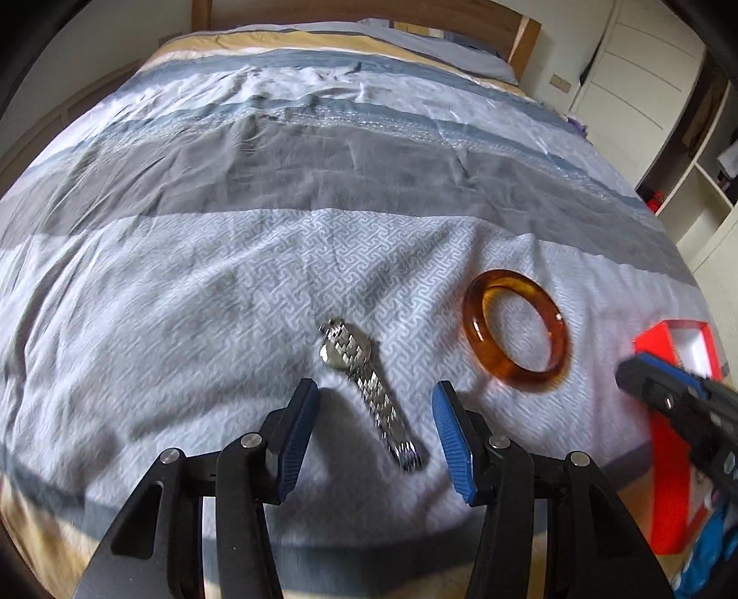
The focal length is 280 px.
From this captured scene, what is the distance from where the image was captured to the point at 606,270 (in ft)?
0.686

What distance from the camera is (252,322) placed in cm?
12.4

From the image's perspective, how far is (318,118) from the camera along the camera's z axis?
0.258 m

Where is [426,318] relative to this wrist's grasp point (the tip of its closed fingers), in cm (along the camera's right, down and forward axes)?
(2.6, -3.3, 1.2)

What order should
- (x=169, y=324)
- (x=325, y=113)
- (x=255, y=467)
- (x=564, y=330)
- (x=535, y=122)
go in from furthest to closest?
(x=535, y=122), (x=325, y=113), (x=564, y=330), (x=169, y=324), (x=255, y=467)

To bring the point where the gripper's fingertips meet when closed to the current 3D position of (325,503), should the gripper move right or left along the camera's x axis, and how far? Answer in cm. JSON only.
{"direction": "left", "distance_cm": 1.8}

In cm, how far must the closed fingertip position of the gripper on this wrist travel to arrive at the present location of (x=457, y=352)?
4.5

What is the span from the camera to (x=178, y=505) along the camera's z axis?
0.150 ft

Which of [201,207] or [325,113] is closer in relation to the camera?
[201,207]

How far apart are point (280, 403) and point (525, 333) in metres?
0.138

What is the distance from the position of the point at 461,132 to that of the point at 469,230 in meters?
0.244

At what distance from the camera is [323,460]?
0.099 metres

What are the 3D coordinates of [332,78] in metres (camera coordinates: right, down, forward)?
(-0.079, -0.439, 0.391)

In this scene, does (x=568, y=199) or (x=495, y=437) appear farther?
(x=568, y=199)

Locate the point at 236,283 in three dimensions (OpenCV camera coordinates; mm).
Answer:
(-70, -16, 132)

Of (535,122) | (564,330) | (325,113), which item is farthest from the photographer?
(535,122)

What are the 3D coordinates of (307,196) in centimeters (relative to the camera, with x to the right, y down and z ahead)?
(-4.5, -7.9, 17.6)

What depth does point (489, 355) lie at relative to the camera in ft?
0.443

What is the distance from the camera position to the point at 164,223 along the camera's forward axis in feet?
0.472

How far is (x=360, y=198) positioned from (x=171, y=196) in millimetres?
144

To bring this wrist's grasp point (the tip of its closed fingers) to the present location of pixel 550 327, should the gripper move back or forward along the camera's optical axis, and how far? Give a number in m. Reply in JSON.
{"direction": "forward", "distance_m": 0.026}

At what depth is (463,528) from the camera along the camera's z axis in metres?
0.093

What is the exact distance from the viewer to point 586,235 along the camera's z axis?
0.772 feet

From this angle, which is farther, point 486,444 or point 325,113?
point 325,113

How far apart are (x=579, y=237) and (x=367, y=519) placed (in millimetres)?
299

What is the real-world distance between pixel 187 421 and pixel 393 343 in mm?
100

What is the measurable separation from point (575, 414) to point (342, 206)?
0.196 metres
